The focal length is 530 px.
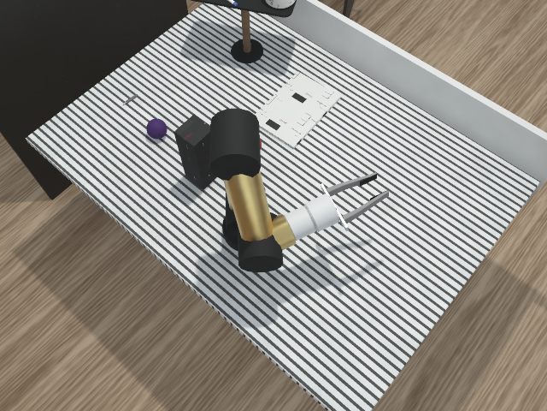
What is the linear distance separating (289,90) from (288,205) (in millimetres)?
377

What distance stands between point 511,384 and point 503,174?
0.784m

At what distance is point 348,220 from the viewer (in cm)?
113.6

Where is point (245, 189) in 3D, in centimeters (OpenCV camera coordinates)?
(-5.4, -3.1, 102.3)

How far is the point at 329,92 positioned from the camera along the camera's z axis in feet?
5.066

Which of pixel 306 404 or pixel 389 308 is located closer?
pixel 389 308

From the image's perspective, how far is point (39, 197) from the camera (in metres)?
2.101

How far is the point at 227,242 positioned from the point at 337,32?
71.7 cm

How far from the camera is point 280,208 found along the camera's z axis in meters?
1.374

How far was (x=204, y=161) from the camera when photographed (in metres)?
1.306

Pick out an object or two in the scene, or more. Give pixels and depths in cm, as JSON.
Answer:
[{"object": "ball", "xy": [156, 128], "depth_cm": 143.1}, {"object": "book", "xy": [296, 110], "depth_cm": 151.4}, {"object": "box", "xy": [195, 151], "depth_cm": 123.7}]

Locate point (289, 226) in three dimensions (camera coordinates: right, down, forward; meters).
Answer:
(0.034, 0.045, 1.124)

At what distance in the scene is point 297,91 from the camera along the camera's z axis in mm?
1547

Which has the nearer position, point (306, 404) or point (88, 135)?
point (88, 135)

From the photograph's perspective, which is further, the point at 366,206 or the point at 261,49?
the point at 261,49

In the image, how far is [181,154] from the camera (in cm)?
131.5

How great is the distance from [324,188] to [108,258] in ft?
3.670

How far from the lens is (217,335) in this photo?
184.4cm
